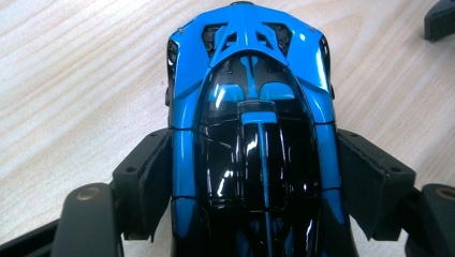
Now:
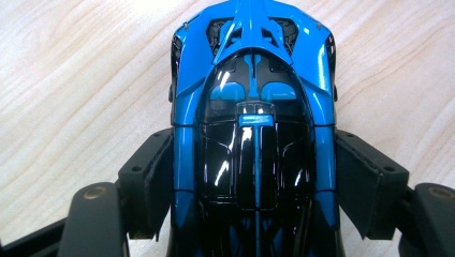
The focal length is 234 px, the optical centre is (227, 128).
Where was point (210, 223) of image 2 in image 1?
moved
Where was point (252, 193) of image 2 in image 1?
moved
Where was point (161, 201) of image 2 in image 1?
on the gripper
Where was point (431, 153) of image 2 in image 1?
out of view
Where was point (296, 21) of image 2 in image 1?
moved
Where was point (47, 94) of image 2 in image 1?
out of view
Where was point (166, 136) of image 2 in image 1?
on the gripper
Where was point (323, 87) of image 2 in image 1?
moved
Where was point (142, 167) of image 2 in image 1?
on the gripper
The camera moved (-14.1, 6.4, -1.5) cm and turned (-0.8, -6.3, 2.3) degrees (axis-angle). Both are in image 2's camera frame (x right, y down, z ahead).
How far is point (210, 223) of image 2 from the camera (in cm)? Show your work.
Match in image 1: it moved, so can't triangulate
Depth by eye ≈ 7.5 cm
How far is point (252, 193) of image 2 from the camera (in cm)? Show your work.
Match in image 1: it moved, so can't triangulate
Depth by eye ≈ 7.3 cm
